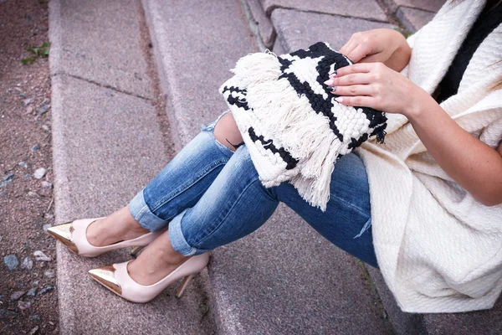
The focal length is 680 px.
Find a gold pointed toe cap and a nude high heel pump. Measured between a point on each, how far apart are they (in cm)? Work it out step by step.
Gold pointed toe cap: pixel (106, 278), depth ≈ 140.7 cm
Nude high heel pump: pixel (149, 291), depth ≈ 139.9 cm
Difference across the image ≈ 9.4 cm
Depth difference = 140.7 − 139.9 = 0.8 cm
Distance = √(difference across the image² + depth difference²) = √(9.4² + 0.8²) = 9.4 cm
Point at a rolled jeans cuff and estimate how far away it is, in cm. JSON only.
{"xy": [180, 237], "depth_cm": 132.1}
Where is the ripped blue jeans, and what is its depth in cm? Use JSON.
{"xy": [243, 203], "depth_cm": 124.9}
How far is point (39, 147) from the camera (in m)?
1.750
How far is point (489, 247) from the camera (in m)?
1.179
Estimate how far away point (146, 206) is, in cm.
139.4
